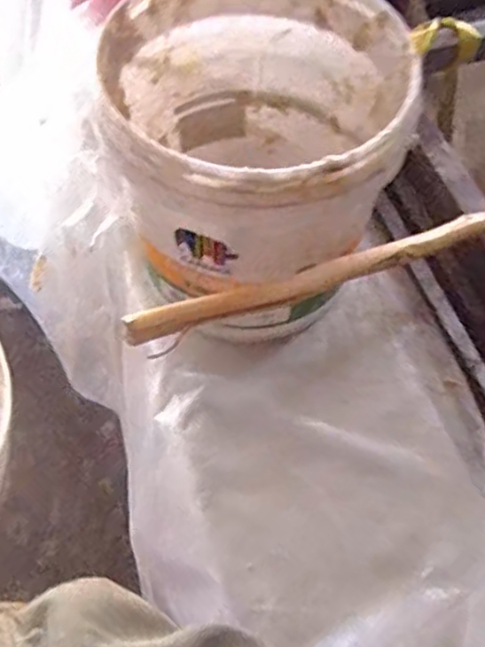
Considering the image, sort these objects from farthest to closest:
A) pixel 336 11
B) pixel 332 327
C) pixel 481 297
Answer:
1. pixel 481 297
2. pixel 332 327
3. pixel 336 11

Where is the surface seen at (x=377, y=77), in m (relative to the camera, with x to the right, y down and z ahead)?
(0.122, -0.222, 0.623)

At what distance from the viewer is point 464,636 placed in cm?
53.5

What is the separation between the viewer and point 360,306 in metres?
0.72

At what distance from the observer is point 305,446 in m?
0.62

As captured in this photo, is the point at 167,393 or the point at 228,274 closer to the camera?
the point at 228,274

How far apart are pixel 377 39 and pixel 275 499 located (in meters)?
0.41

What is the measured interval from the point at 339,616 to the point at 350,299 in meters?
0.32

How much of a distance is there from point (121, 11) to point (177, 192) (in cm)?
18.3

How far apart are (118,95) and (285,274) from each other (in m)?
0.22

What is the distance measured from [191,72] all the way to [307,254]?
9.42 inches

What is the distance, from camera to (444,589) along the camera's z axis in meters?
0.56

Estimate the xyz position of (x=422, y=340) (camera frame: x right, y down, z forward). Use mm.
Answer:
(186, 18, 705)

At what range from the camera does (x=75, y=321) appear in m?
0.88

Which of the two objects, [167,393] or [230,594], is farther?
[167,393]

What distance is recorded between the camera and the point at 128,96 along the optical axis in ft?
2.04

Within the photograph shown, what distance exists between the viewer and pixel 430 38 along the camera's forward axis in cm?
83.0

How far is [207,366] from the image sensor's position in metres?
0.67

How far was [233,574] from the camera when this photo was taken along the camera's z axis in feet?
1.89

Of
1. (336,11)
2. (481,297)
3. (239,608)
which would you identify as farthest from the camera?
(481,297)

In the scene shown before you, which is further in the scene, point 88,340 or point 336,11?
point 88,340

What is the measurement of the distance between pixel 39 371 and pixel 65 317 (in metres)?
0.62

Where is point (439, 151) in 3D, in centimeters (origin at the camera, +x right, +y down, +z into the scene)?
(23.1, -20.2, 80.7)
